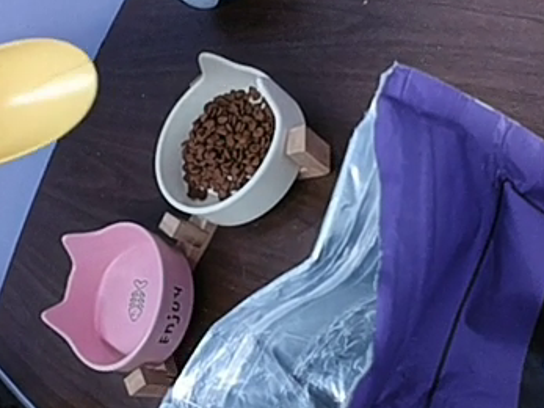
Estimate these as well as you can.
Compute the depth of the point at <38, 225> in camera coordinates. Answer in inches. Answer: About 24.7 inches
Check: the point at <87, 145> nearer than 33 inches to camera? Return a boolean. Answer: True
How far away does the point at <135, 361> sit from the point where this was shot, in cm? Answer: About 39.2 centimetres
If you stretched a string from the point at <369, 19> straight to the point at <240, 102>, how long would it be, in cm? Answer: About 13.3 centimetres
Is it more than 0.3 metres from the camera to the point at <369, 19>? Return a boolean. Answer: True
